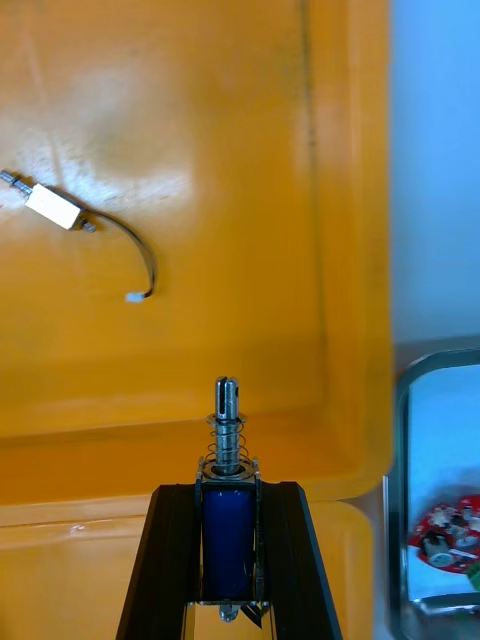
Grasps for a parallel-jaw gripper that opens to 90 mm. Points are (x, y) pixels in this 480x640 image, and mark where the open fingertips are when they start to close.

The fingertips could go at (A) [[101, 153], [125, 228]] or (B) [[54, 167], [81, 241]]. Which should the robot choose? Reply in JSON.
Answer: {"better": "B", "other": "misses"}

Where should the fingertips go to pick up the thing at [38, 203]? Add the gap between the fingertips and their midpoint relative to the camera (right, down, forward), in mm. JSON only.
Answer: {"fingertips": [[51, 233], [75, 178]], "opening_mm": 37, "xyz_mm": [-101, -63, 236]}

